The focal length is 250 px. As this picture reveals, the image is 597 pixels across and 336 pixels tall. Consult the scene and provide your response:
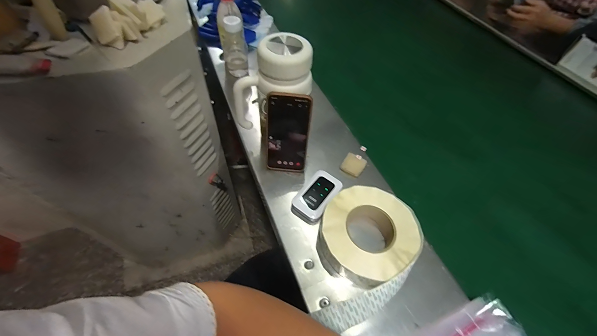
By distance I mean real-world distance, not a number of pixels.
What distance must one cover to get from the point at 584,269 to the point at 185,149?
860 mm

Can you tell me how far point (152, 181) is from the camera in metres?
0.61

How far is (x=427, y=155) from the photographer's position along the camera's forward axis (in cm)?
83.4

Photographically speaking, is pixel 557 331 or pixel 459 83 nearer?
pixel 557 331

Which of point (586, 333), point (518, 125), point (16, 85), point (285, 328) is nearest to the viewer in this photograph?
point (285, 328)

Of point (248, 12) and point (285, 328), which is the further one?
point (248, 12)

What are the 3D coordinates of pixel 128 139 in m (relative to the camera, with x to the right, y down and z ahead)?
(-0.334, -0.056, 0.499)

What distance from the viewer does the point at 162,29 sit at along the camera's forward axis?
1.503 ft

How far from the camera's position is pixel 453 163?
79.0cm

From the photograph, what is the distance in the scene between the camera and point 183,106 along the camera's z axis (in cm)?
52.9

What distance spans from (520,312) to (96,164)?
3.041 feet

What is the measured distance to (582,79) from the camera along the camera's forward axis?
2.572 feet

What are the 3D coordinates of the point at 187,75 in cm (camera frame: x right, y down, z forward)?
(-21.8, -18.2, 50.0)

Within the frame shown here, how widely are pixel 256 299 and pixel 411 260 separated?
0.790ft

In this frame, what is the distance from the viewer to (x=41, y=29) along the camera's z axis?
410 mm

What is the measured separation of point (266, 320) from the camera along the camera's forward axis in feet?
0.86

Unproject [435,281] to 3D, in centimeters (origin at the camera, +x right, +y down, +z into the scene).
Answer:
(22.2, 18.5, 41.1)

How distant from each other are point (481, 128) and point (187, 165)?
2.765 ft

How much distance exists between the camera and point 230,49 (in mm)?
644

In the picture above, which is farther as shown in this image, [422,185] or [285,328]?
[422,185]

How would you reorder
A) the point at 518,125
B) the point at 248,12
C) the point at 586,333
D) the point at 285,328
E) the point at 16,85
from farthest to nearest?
the point at 248,12 → the point at 518,125 → the point at 586,333 → the point at 16,85 → the point at 285,328

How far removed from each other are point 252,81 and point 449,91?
694 millimetres

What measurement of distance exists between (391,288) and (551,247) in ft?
1.51
